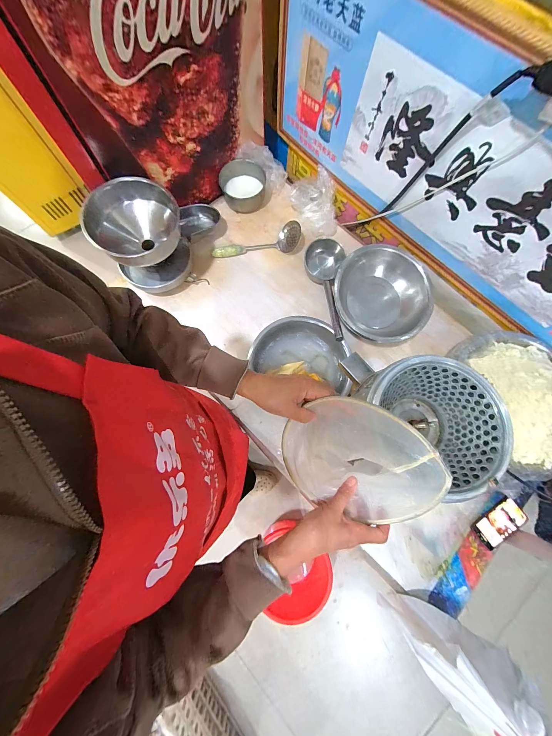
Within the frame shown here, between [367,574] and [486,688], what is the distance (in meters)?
0.67

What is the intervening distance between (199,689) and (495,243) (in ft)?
6.11

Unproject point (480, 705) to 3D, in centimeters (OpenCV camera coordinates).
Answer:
(38.7, 63.8, 50.0)

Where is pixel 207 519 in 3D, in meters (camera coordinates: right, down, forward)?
(-0.088, 0.194, 0.339)

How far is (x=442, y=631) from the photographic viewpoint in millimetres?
629

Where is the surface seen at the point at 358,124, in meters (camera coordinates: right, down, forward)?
(0.243, -0.715, 0.776)

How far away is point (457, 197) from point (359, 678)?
1.78m

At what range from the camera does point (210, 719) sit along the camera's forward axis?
38.64 inches

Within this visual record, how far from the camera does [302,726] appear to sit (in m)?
1.04

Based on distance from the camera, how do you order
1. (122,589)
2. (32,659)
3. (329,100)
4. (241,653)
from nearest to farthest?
(32,659) → (122,589) → (329,100) → (241,653)

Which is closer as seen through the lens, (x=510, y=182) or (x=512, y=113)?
(x=512, y=113)

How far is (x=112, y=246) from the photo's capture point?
0.74m

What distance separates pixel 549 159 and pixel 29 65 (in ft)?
3.64

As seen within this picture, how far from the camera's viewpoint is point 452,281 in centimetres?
87.8

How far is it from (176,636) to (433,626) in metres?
0.71

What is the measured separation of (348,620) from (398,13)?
6.384ft

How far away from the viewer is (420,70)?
2.007ft

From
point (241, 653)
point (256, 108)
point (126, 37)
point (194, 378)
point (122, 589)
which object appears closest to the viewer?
point (122, 589)

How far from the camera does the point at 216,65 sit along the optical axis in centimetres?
72.7

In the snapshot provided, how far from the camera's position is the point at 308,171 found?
1043mm

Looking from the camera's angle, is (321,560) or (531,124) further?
(321,560)

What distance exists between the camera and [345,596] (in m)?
1.14

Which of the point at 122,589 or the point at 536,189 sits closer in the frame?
the point at 122,589
